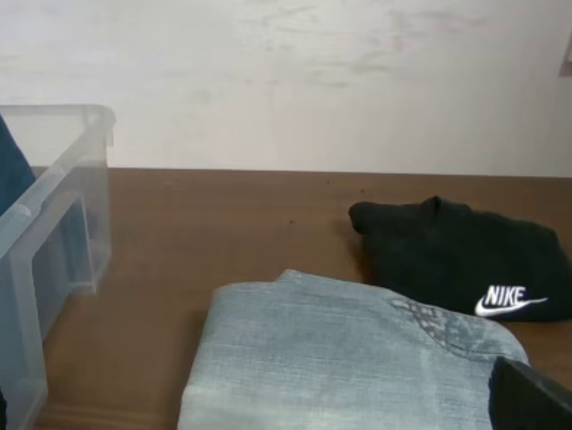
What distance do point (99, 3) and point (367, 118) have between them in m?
0.346

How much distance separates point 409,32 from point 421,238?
0.257 meters

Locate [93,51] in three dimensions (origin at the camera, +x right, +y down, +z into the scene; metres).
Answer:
(-0.232, -0.197, 0.546)

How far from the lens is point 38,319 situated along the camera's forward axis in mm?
313

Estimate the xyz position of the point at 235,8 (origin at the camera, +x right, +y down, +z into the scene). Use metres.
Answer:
(-0.059, -0.234, 0.532)

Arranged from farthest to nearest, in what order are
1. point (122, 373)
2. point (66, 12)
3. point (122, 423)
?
point (66, 12) → point (122, 373) → point (122, 423)

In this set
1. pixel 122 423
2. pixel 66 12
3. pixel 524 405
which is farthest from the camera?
pixel 66 12

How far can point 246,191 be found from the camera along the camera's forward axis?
57.0 centimetres

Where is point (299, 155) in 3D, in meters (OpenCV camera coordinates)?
(0.015, -0.077, 0.620)

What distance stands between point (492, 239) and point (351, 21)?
0.934ft

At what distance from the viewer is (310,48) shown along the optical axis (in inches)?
21.95

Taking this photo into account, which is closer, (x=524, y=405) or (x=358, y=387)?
(x=524, y=405)

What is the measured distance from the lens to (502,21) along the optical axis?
553 mm

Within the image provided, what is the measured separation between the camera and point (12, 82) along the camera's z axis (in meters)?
0.558

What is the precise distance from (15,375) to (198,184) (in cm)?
34.7

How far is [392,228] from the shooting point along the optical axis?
1.459 feet

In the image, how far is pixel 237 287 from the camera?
0.298 m

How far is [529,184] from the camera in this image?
62.4cm

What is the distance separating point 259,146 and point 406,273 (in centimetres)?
28.6

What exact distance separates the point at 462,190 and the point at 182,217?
0.337 meters

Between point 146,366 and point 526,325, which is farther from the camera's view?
point 526,325

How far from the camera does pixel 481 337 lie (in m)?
0.296

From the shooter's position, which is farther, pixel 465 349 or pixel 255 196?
pixel 255 196
